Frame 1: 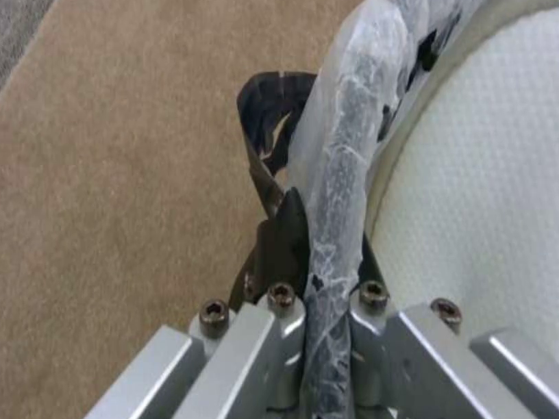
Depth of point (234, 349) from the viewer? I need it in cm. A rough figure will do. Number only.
8
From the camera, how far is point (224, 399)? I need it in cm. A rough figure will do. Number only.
6
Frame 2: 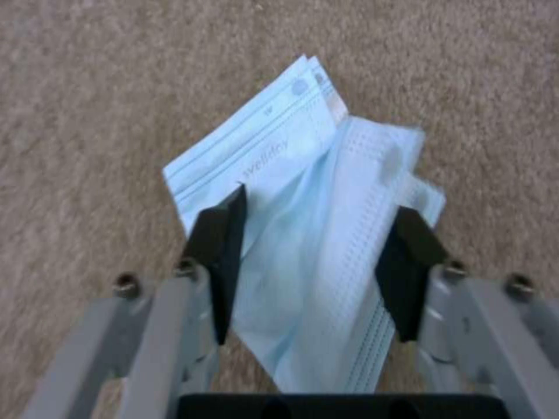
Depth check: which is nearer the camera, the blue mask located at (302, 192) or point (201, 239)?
point (201, 239)
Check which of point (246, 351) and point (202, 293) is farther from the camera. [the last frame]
point (246, 351)
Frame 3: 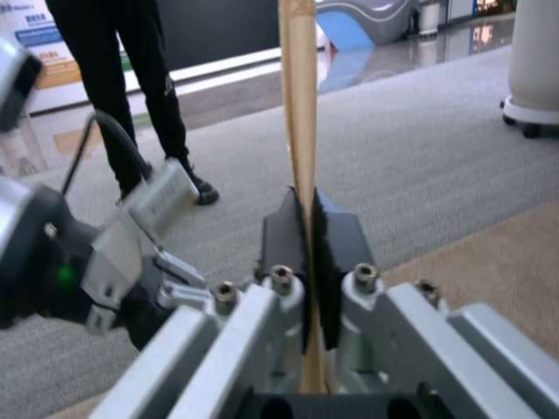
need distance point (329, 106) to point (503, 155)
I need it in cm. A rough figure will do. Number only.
129
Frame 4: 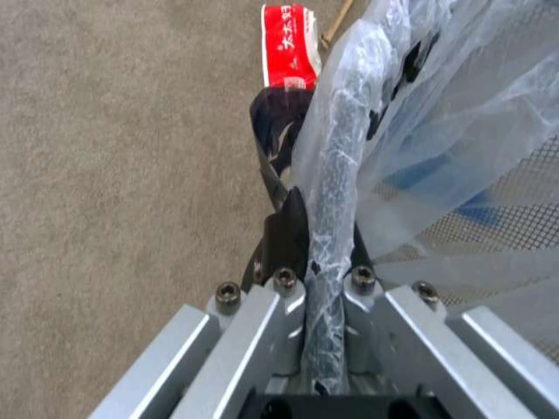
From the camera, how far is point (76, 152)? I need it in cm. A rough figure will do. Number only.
41
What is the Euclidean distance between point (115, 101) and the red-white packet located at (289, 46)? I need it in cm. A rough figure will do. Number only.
29
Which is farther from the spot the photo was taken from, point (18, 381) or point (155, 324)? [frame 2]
point (18, 381)
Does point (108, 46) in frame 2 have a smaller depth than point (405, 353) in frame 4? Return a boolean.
False
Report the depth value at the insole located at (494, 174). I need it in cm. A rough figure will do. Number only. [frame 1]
14
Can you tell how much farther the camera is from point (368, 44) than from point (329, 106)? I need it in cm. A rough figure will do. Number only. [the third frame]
196
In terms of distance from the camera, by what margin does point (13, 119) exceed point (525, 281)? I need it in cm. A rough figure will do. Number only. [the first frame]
26
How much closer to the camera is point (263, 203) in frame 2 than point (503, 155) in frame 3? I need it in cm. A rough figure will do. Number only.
97
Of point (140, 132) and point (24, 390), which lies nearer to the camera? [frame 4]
point (24, 390)
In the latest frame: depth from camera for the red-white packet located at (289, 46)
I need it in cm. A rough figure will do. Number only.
49
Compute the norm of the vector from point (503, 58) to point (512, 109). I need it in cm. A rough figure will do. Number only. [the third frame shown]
167
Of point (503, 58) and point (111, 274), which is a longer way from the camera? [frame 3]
point (503, 58)
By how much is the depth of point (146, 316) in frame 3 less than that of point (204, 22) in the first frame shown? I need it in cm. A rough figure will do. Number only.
34
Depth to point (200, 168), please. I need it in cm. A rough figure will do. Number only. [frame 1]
42
